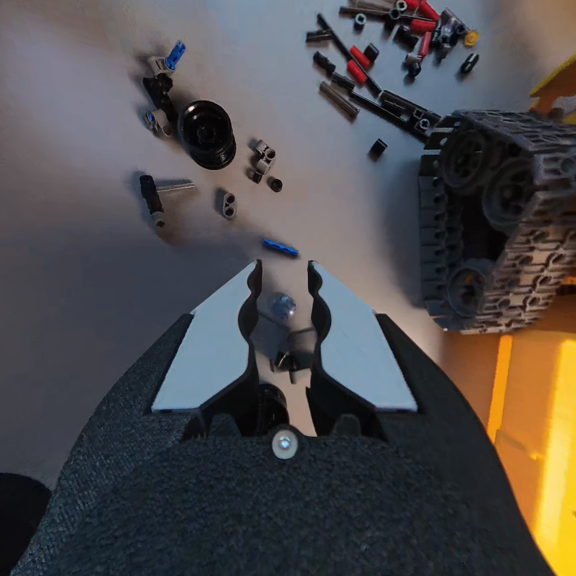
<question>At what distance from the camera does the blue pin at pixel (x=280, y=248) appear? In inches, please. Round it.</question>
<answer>The depth of the blue pin at pixel (x=280, y=248) is 6 in.</answer>
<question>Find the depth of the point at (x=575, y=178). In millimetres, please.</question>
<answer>The point at (x=575, y=178) sits 93 mm from the camera.</answer>
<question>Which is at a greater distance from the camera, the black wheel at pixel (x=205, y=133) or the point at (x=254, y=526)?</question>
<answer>Given the black wheel at pixel (x=205, y=133) and the point at (x=254, y=526), the farther one from the lens is the black wheel at pixel (x=205, y=133).</answer>
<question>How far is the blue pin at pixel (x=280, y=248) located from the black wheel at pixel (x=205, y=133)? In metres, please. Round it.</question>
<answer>The Euclidean distance from the blue pin at pixel (x=280, y=248) to the black wheel at pixel (x=205, y=133) measures 0.08 m.</answer>
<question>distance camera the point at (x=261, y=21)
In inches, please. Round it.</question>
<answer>The estimated depth of the point at (x=261, y=21) from the camera is 6 in.</answer>
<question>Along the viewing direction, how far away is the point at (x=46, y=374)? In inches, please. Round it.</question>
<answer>In camera coordinates, the point at (x=46, y=374) has a depth of 6 in.</answer>
